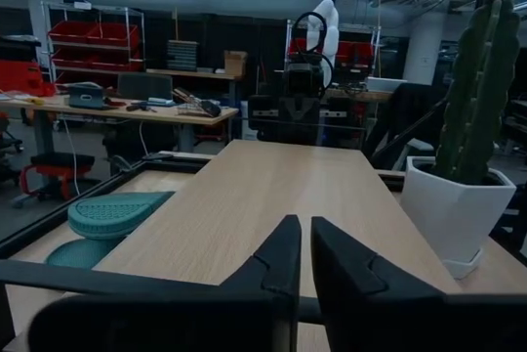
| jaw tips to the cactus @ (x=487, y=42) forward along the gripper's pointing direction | 31.8 centimetres. |
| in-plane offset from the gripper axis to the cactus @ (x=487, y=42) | 24.5 centimetres to the right; 8.1 centimetres up. |
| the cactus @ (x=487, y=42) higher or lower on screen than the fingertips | Higher. |
